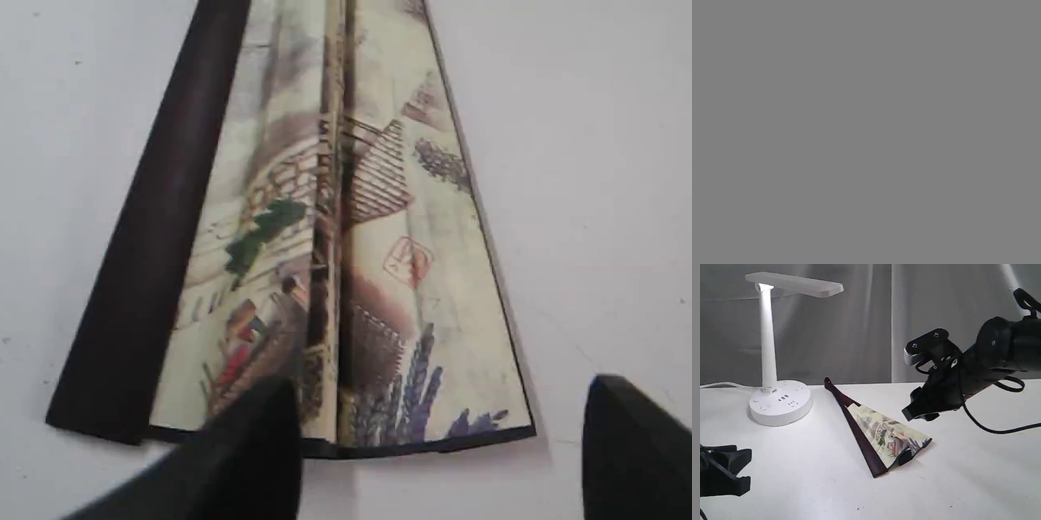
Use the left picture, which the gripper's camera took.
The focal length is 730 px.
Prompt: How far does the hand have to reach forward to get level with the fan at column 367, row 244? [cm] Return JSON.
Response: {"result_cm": 13.7}

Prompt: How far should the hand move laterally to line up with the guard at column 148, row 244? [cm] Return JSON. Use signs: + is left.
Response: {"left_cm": 9.5}

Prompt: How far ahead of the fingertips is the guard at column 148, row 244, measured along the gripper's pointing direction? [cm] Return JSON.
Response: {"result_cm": 13.0}

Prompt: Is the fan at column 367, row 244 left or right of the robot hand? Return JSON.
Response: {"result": "left"}

